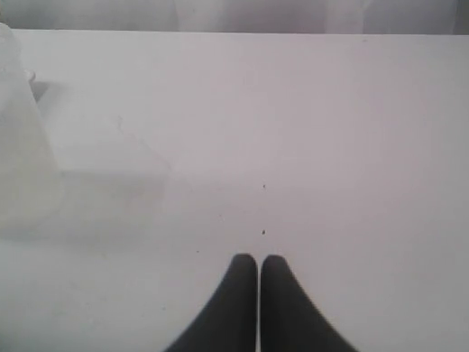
**If this photo were rotated 90 degrees counterclockwise, would the frosted tumbler located at (13, 189) end up nearer the bottom or top?**
bottom

**Should the gripper head left in the camera's view if it wants to get sideways closer to the frosted tumbler located at (13, 189)?**
yes

